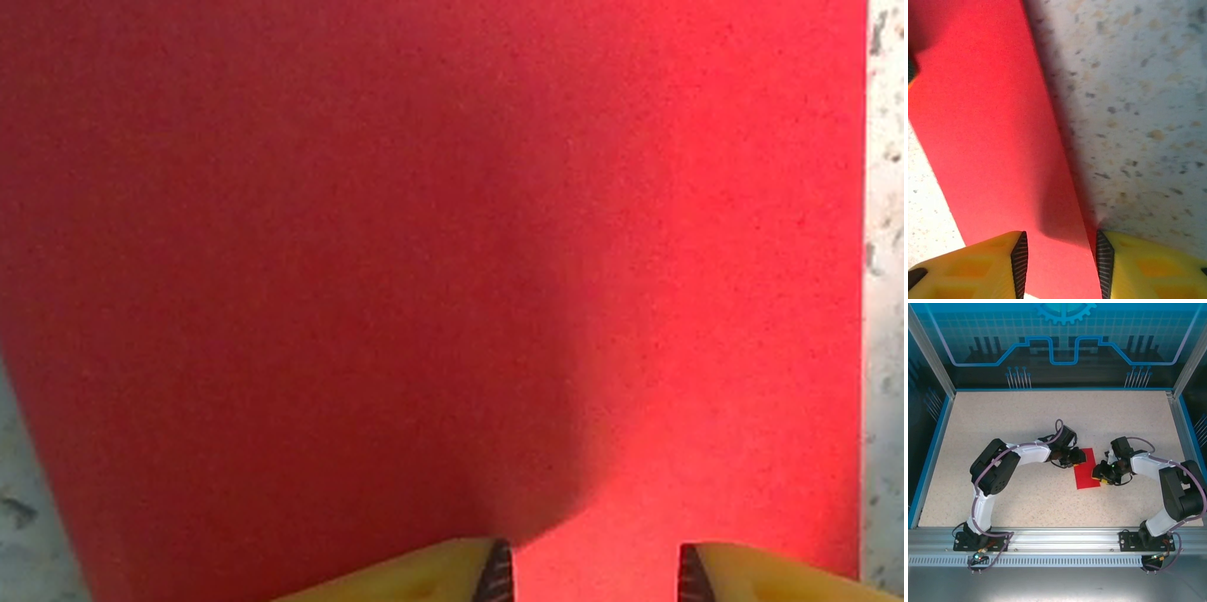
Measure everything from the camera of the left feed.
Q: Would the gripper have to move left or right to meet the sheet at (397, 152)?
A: It's left for the sheet at (397, 152).
